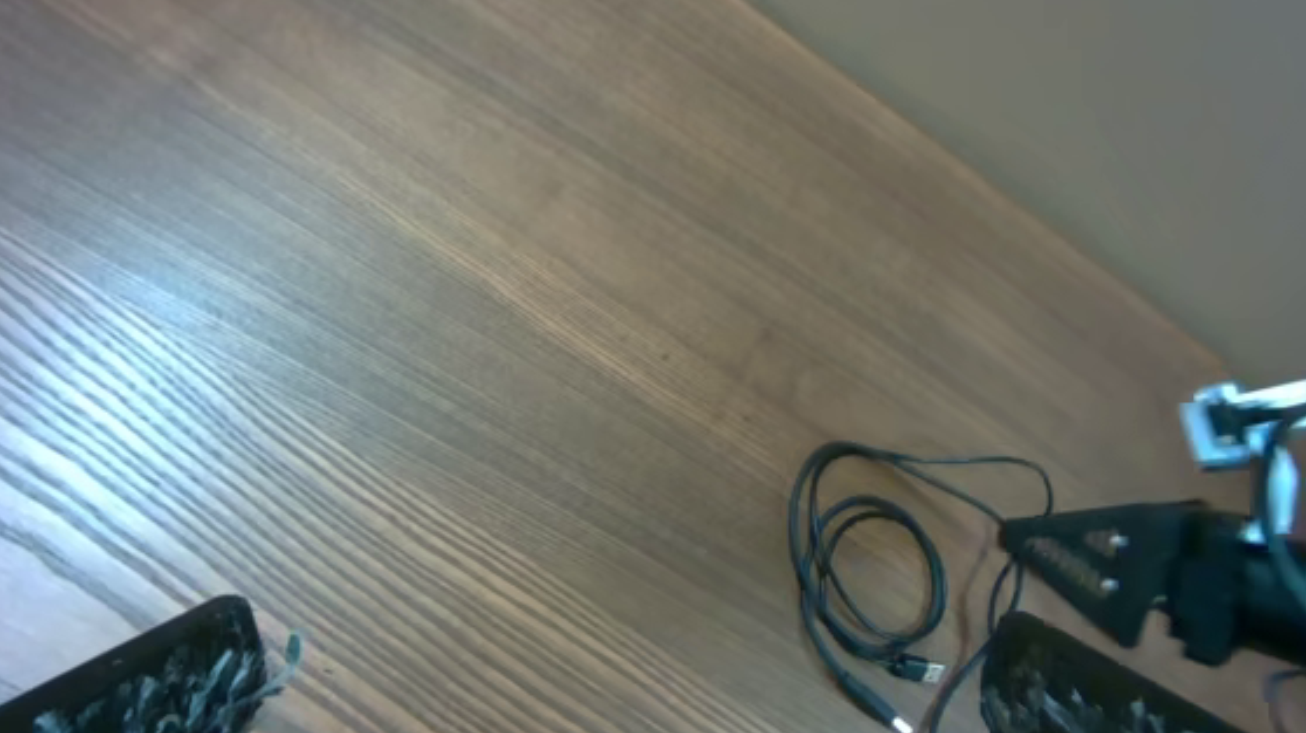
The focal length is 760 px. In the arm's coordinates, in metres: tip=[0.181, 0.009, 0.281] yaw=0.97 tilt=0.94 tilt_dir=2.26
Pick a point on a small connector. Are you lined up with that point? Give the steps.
Small connector: at (909, 668)
Spot straight below the gripper: (399, 704)
Offset right in the picture ≈ 0.290 m
Offset up in the picture ≈ 0.024 m
Picture right, in the arm's axes = (cos(yaw), sin(yaw)) = (cos(0.97), sin(0.97)) = (0.565, 0.825)
Picture up, in the arm's axes = (-sin(yaw), cos(yaw)) = (-0.825, 0.565)
Move = offset right × picture right + offset up × picture up = 0.290 × (0.565, 0.825) + 0.024 × (-0.825, 0.565) = (0.144, 0.253) m
Goal = tip + move = (0.181, 0.009) + (0.144, 0.253) = (0.325, 0.262) m
Length of the move = √(0.144² + 0.253²) = 0.291 m
Lined up (within 0.02 m)? 0.291 ≥ 0.02, so no
